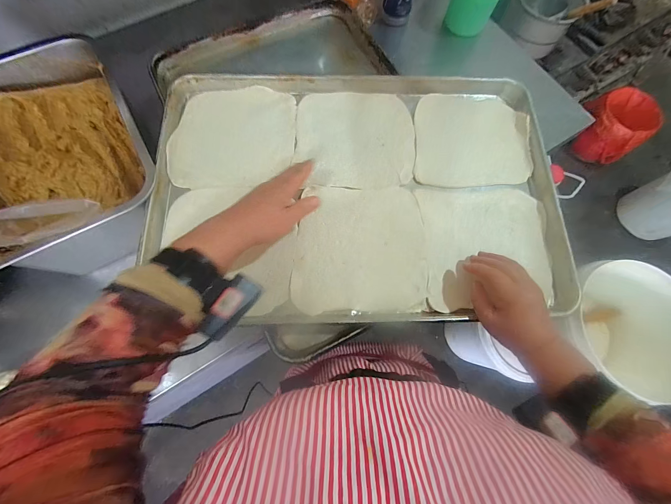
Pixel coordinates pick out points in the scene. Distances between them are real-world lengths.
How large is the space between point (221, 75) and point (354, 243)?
36.3cm

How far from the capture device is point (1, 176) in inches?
17.74

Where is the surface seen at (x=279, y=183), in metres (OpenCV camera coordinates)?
(-0.067, -0.083, 0.341)

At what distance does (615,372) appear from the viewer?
0.755 meters

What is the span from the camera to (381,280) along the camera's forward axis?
1.333ft

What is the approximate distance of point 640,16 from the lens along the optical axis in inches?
53.18

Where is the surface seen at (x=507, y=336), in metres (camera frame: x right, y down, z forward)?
(0.206, 0.100, 0.337)

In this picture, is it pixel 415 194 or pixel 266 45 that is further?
pixel 266 45

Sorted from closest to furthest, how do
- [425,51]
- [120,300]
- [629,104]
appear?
1. [120,300]
2. [425,51]
3. [629,104]

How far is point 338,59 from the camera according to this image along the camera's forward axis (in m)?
0.563

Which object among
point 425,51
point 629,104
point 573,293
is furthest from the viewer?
point 629,104

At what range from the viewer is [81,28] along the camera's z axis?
687mm

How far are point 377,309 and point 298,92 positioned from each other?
0.388 m

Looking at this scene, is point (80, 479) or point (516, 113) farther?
point (516, 113)

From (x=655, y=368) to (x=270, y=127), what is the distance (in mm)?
1023

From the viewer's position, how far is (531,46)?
113.0cm

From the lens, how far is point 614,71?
1.332m

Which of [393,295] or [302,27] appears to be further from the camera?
[302,27]

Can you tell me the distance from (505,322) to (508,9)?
54.24 inches

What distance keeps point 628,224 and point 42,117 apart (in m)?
2.210

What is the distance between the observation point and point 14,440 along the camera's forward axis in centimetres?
17.1

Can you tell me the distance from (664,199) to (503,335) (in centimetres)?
157.5

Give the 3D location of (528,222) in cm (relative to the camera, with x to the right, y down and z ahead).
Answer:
(30.2, -4.7, 44.1)
